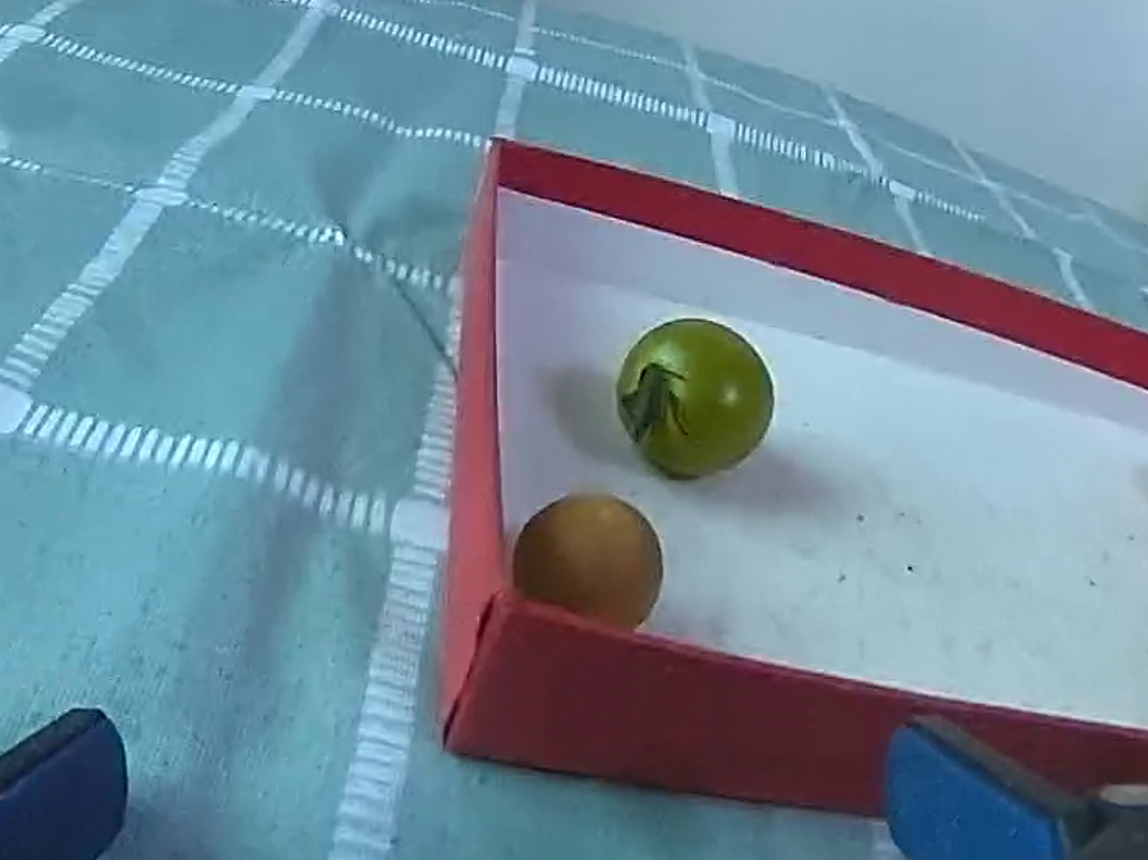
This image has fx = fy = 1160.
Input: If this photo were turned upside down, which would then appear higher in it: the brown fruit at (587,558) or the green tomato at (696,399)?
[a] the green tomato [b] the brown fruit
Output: b
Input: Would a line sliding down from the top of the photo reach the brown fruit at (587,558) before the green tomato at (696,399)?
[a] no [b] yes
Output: a
